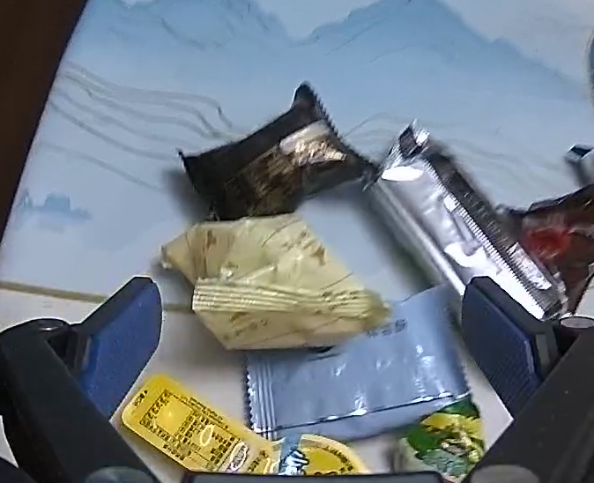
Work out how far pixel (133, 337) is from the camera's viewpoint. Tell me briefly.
About 4.8 inches from the camera.
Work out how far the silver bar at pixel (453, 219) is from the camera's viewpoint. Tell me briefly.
About 11.5 inches from the camera.
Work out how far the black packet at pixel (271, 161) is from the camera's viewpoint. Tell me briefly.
About 11.1 inches from the camera.
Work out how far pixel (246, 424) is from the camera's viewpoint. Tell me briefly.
About 10.1 inches from the camera.
